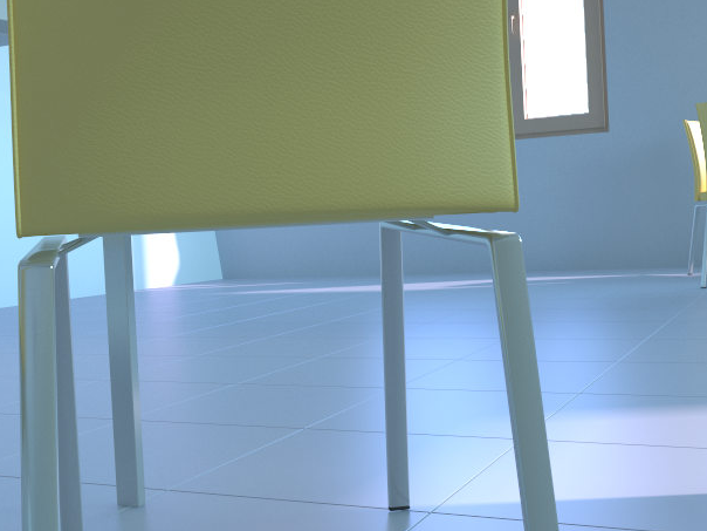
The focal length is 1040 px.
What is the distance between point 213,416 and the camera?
1.81 metres

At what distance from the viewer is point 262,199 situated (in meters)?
0.71

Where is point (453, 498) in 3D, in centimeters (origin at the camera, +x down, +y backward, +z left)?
(27, -122, -12)

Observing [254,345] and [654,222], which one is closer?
[254,345]

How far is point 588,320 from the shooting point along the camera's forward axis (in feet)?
10.1

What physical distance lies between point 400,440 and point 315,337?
5.94 feet

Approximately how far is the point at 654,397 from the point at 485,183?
3.81 ft

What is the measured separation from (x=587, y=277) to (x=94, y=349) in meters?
2.76

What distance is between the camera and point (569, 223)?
18.2 ft

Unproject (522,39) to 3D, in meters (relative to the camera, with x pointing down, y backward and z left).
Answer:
(-1.23, -5.66, -0.92)

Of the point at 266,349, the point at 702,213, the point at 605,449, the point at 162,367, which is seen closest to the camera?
the point at 605,449

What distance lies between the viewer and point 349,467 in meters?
1.40

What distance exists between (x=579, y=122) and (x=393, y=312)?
182 inches

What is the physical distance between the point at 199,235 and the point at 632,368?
175 inches

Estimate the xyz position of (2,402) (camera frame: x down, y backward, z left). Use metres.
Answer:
(0.27, -2.06, 0.70)

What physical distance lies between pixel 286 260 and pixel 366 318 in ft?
9.33

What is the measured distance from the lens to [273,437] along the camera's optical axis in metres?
1.61

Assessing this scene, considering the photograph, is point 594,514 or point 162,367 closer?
point 594,514

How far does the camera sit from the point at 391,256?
1.14m

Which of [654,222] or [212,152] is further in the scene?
[654,222]

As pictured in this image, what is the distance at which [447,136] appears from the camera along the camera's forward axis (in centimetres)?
75

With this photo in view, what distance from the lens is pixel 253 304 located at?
430 cm

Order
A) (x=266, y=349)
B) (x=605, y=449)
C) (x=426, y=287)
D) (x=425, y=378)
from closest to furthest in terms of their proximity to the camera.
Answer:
(x=605, y=449) → (x=425, y=378) → (x=266, y=349) → (x=426, y=287)
